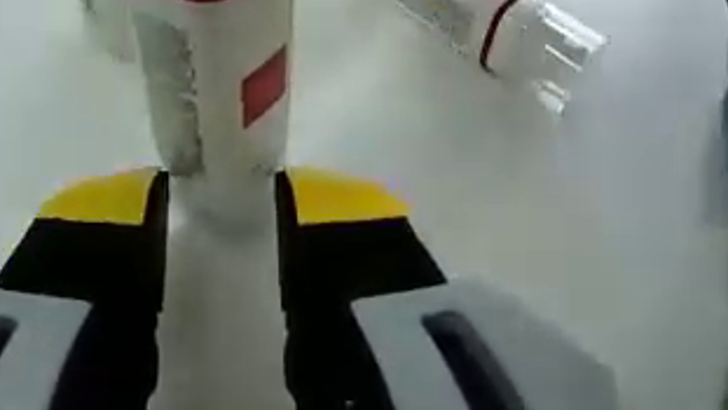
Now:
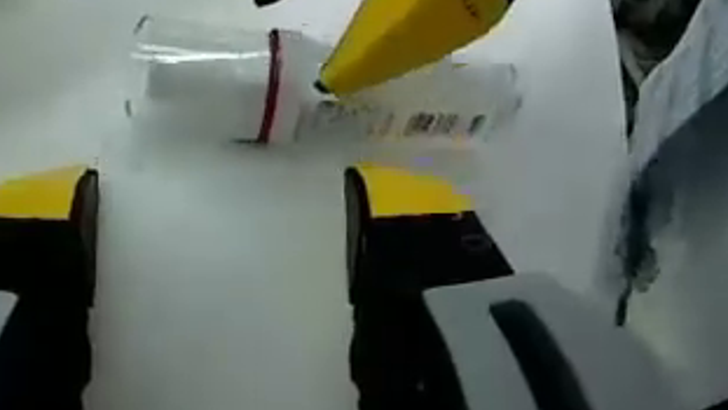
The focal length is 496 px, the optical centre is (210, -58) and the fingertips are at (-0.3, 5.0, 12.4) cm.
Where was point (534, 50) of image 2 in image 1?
[629, 0]
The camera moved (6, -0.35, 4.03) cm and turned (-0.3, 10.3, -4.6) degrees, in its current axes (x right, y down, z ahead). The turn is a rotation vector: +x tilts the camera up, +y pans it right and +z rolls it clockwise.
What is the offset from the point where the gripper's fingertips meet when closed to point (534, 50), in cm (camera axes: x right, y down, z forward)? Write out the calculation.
In image 1: (629, 0)
Lens distortion: too large to triangulate
Depth by eye: about 19.6 cm
Right of the camera: about 15.5 cm
Down from the camera: about 5.2 cm
From the fingertips = (right, down, depth) - fingertips = (15.5, 5.2, 19.6) - (-0.3, 5.0, 12.4) = (15.8, 0.2, 7.2) cm
Would the fingertips close on that exact spot? no
